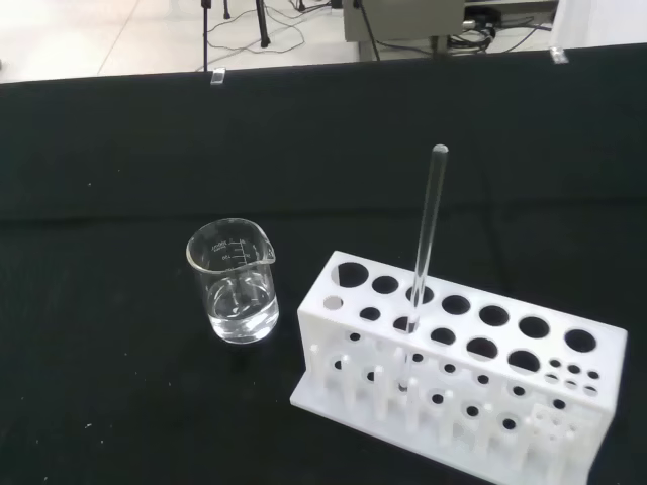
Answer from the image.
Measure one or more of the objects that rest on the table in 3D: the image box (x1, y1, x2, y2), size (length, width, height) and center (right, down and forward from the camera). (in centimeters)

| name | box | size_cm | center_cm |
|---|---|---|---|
| glass beaker | [186, 218, 279, 344] | [6.7, 6.7, 9.9] | [-7.7, 3.7, 55.4] |

